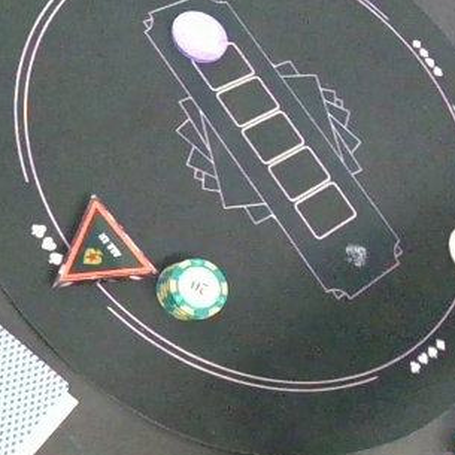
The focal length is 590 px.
Imagine showing someone this image flipped left-to-right; which object would they see farther left, the red triangle located at (103, 252) or the purple disc located at (200, 36)? Answer: The purple disc.
To check whether a tray fits between them, you run a ruler from the purple disc located at (200, 36) toward the red triangle located at (103, 252). Which way in the picture does it point, right or left? Answer: Left.
If a loop walks image rows from top to bottom, which of the purple disc located at (200, 36) or the red triangle located at (103, 252) does it hit last? Answer: The red triangle.
